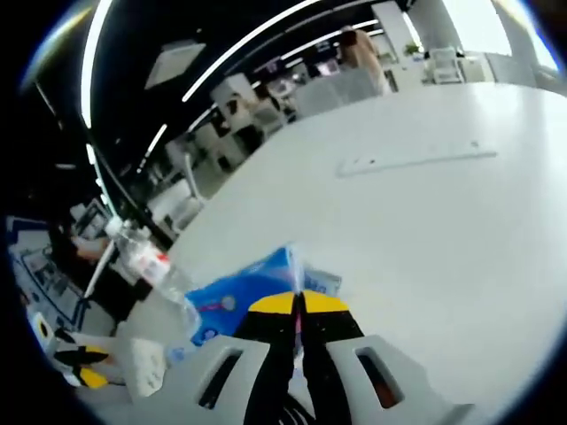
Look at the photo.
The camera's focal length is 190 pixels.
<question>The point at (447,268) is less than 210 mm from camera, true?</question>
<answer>Yes</answer>
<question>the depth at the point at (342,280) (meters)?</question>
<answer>0.171 m.</answer>
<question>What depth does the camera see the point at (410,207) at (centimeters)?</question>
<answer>Maybe 19.0 cm.</answer>
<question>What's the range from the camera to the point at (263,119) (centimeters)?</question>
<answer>It's roughly 265.8 cm from the lens.</answer>
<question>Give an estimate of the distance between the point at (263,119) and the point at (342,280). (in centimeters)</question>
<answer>Somewhere around 291.7 cm.</answer>
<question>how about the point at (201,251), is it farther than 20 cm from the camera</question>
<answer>Yes</answer>
